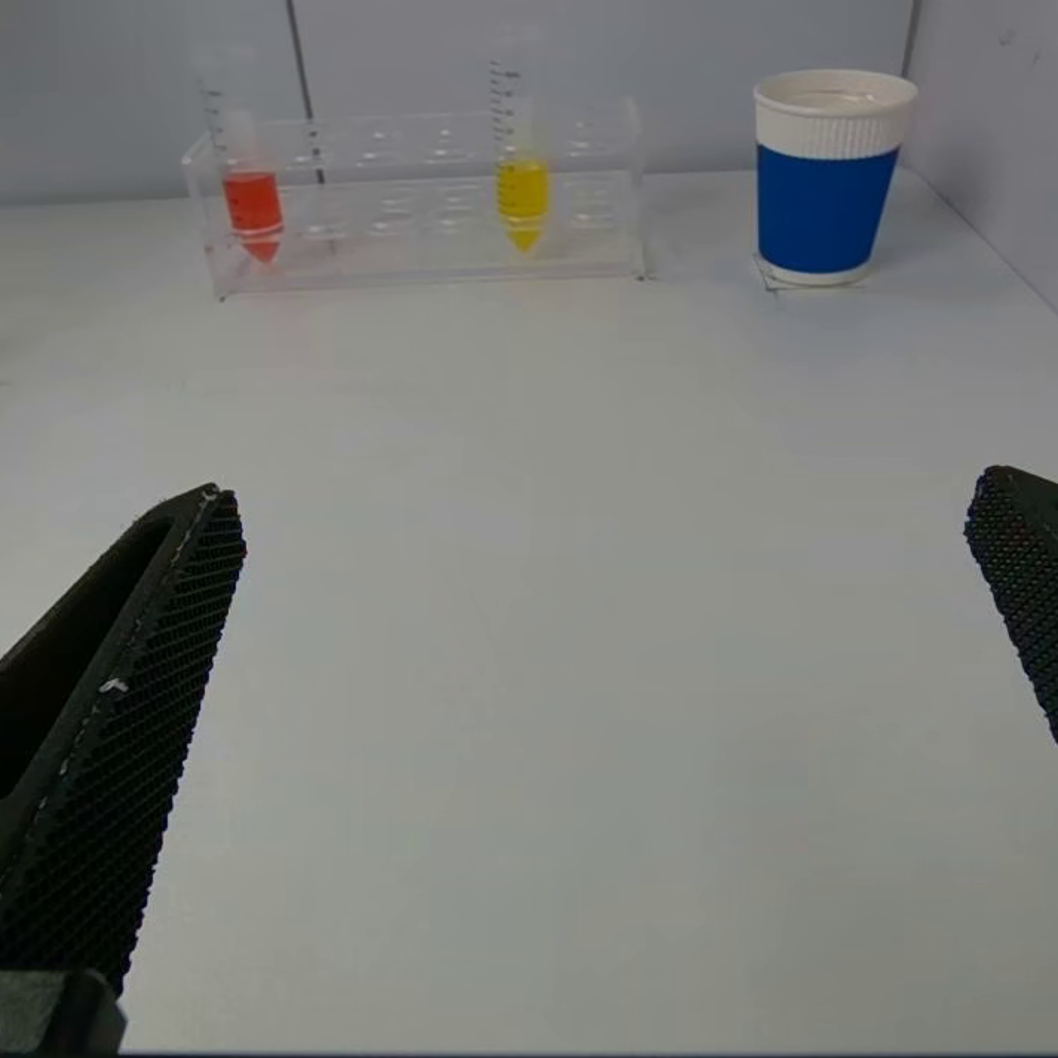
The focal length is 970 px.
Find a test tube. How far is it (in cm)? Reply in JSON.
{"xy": [527, 224], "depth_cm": 51.3}
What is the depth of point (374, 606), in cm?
32.3
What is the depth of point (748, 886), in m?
0.236
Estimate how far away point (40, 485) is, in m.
0.391
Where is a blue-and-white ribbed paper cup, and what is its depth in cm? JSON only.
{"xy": [830, 113], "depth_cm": 44.0}
